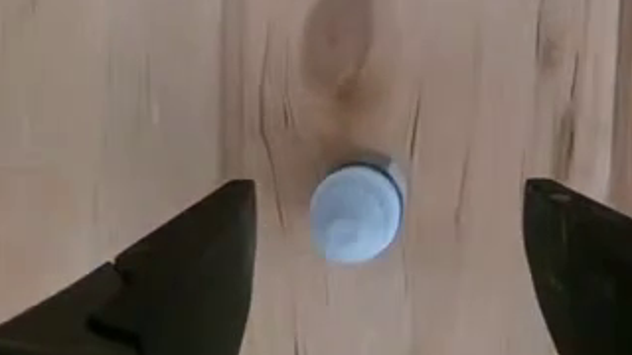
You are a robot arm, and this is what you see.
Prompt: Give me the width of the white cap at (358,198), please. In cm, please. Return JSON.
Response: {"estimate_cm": 1.7}

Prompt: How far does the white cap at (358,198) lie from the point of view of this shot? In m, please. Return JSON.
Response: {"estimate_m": 0.124}

